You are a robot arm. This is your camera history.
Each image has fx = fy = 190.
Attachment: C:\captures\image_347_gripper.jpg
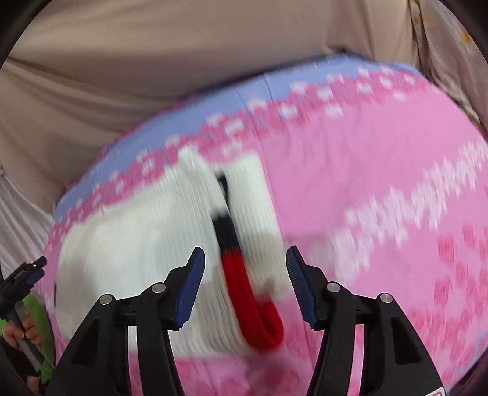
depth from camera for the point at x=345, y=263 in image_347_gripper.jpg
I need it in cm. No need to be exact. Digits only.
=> 16
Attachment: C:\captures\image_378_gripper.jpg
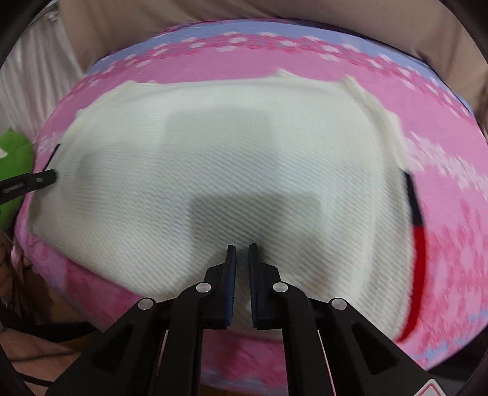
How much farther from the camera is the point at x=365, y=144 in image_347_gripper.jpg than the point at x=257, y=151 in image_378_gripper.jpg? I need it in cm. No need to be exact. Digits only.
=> 6
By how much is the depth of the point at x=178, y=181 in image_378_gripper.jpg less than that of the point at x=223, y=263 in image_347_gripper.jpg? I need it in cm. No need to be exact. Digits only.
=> 3
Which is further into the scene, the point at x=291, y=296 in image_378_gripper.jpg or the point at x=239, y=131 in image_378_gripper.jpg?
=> point at x=239, y=131 in image_378_gripper.jpg
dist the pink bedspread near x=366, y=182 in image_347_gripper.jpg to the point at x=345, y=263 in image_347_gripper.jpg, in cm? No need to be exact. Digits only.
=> 10
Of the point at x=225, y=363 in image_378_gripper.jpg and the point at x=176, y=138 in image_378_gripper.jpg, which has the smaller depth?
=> point at x=225, y=363 in image_378_gripper.jpg
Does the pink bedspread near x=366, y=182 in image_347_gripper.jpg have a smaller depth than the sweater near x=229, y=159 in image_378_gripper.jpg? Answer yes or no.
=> No
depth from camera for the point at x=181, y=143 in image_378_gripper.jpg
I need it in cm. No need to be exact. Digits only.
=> 17
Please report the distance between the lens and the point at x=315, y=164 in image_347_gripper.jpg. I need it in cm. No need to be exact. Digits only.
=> 23
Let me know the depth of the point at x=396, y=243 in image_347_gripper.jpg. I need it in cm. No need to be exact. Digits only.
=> 15
